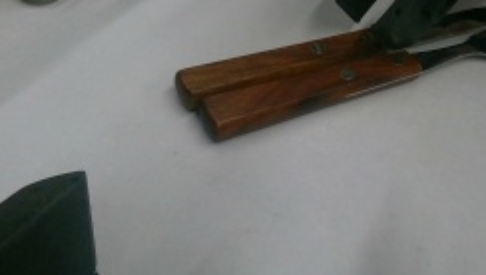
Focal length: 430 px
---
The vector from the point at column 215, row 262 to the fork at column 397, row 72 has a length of 11.0 centimetres.
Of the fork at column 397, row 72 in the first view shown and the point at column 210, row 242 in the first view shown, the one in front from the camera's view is the point at column 210, row 242 in the first view shown.
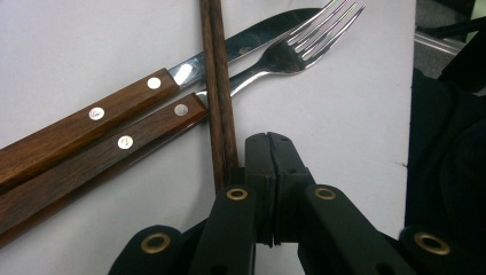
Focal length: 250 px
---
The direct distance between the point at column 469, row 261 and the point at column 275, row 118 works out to 9.0 centimetres.
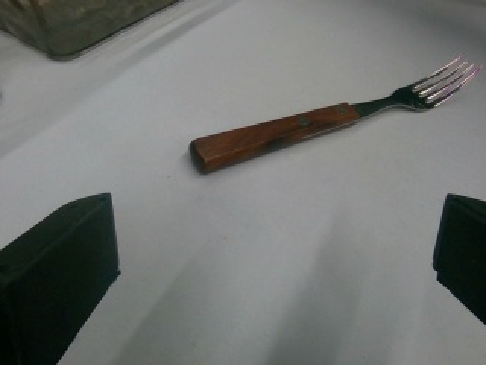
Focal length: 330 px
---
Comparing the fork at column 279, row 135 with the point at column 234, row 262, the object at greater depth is the fork at column 279, row 135.
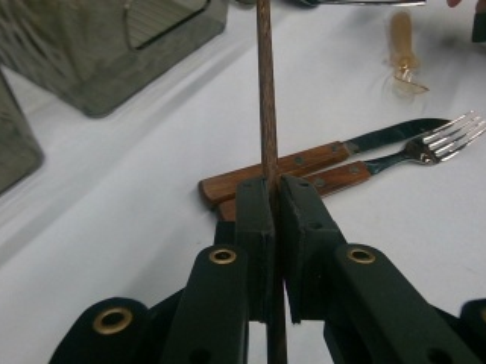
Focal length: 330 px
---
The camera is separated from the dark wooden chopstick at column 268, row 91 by 11.2 centimetres.
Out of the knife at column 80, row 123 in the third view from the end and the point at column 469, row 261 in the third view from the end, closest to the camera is the point at column 469, row 261 in the third view from the end.
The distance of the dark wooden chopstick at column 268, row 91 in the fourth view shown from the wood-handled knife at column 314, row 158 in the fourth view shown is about 9.6 centimetres.
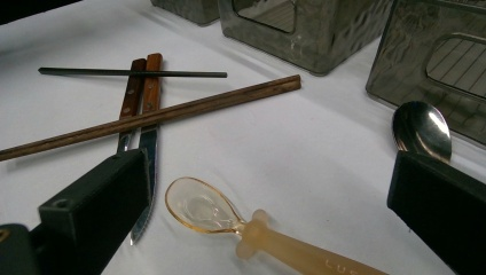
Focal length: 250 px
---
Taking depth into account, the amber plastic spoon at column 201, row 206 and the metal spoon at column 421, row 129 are 14.6 centimetres apart.
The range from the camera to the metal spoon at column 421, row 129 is 15.6 centimetres.
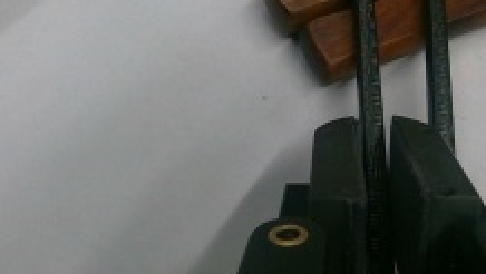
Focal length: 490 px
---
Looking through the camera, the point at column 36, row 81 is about 12.8 centimetres away.
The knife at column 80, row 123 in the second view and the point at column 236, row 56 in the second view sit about 8.0 centimetres from each other.
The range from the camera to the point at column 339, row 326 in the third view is 12.3 centimetres.
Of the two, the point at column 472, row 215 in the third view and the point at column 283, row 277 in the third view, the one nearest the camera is the point at column 472, row 215 in the third view.
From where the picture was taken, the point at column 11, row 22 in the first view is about 19.4 centimetres away.
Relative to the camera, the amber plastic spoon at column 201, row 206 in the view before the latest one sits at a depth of 15.2 centimetres.
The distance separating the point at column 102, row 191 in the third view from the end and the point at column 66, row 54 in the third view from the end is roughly 7.5 centimetres.
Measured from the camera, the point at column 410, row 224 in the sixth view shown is 7.6 centimetres away.
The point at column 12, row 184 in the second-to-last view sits 18.3 centimetres from the camera.
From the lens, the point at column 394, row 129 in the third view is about 19.8 centimetres away.
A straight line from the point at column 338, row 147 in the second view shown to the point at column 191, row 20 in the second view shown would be 11.0 centimetres long.
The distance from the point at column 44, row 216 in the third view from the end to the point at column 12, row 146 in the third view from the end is 3.7 centimetres.
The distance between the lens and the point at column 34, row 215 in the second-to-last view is 16.2 centimetres.
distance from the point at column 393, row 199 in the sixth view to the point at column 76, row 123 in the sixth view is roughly 7.7 centimetres
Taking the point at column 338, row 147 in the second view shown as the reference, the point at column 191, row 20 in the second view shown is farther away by 2.1 centimetres.
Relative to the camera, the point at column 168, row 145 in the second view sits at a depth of 11.5 centimetres.
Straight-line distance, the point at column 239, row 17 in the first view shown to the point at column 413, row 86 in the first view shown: 8.8 centimetres.
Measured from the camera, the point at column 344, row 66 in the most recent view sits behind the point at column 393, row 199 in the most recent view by 2.8 centimetres.
